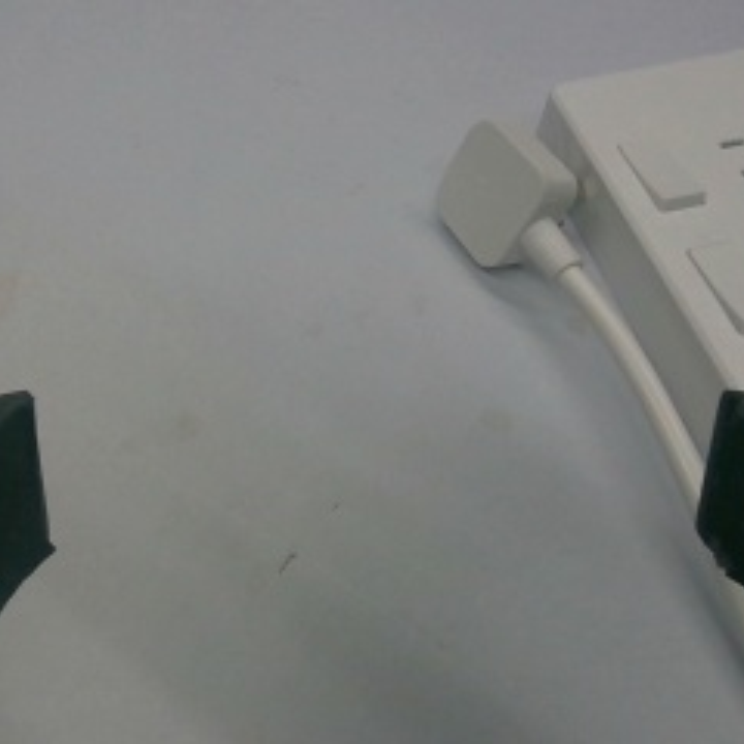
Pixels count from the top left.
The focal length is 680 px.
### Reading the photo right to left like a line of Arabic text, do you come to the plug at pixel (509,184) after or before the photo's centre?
before

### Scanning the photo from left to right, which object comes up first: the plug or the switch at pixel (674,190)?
the plug

